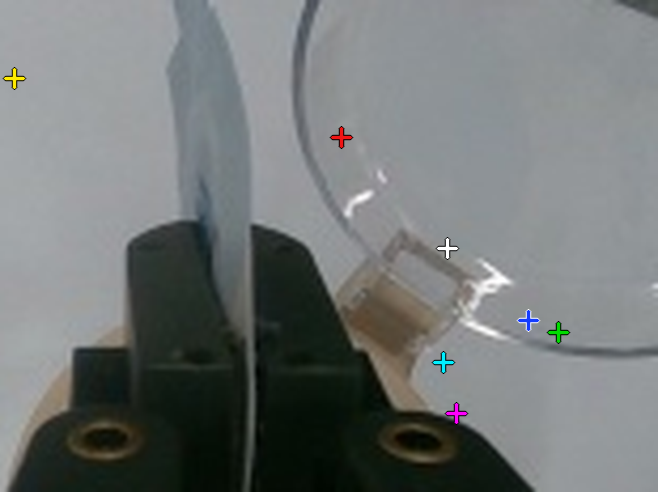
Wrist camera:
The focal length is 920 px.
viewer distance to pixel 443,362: 288 millimeters.
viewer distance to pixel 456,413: 281 millimeters.
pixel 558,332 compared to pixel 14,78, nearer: Pixel 558,332.
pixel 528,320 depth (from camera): 157 millimeters.
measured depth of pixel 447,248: 161 millimeters.
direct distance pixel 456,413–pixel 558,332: 131 millimeters.
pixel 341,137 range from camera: 150 millimeters.
